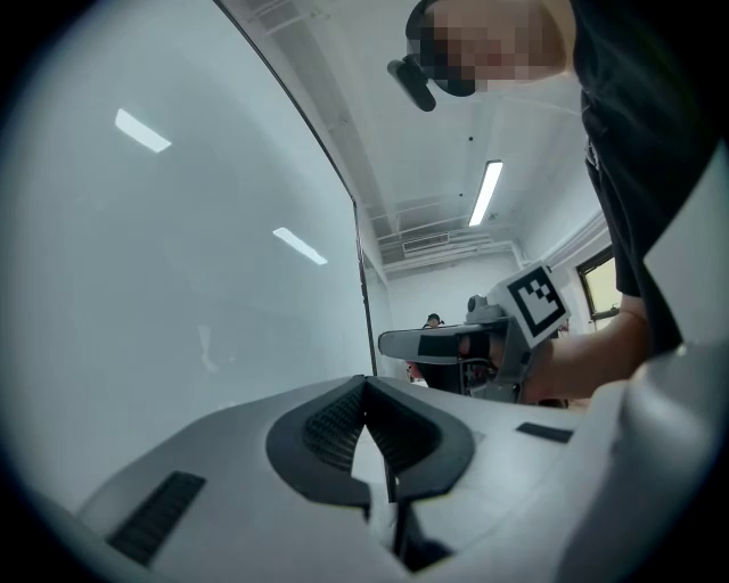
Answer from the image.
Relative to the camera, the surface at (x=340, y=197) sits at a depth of 1.3 ft.
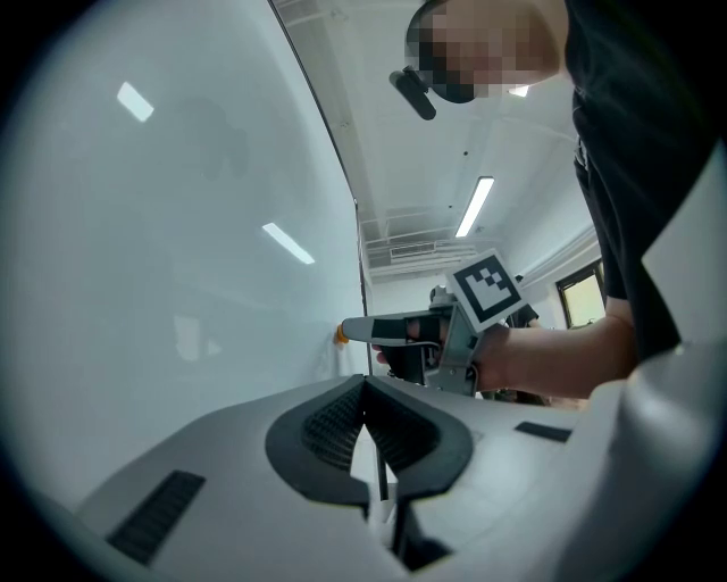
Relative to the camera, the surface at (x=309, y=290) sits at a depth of 0.6 ft.
